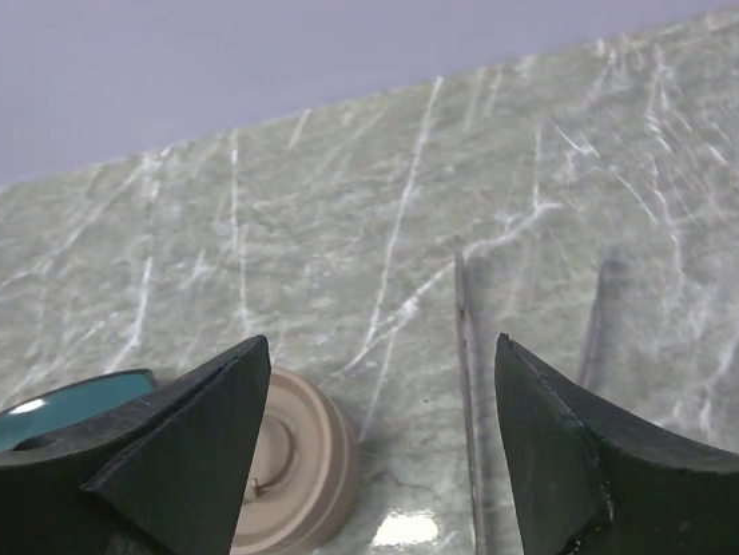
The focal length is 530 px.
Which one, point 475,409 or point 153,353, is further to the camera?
point 153,353

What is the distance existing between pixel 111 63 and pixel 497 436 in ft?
1.739

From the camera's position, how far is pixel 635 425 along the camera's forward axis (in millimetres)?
84

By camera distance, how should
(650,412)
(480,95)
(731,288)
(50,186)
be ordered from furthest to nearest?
(50,186)
(480,95)
(731,288)
(650,412)

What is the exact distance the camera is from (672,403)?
322 millimetres

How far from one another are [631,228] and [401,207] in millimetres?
193

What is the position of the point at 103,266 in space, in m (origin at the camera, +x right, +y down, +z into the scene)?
(-0.280, -0.011, 0.566)

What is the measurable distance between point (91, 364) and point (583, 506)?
0.517 m

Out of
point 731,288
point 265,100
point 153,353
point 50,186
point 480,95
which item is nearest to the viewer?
point 731,288

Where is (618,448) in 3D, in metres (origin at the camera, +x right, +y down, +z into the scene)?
(0.034, 0.023, 0.070)

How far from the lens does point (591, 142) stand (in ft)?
1.468

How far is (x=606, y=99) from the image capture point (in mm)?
467

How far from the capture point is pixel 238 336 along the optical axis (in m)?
0.461

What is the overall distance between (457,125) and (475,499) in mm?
341

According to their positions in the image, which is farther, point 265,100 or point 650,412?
point 265,100

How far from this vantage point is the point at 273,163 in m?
0.565

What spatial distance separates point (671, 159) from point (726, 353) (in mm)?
170

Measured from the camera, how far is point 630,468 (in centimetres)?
6.3

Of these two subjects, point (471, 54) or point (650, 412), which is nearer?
point (650, 412)

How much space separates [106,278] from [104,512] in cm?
54.0

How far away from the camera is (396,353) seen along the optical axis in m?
0.404

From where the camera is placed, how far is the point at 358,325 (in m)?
0.428

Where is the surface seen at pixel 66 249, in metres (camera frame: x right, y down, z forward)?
(-0.338, -0.031, 0.602)
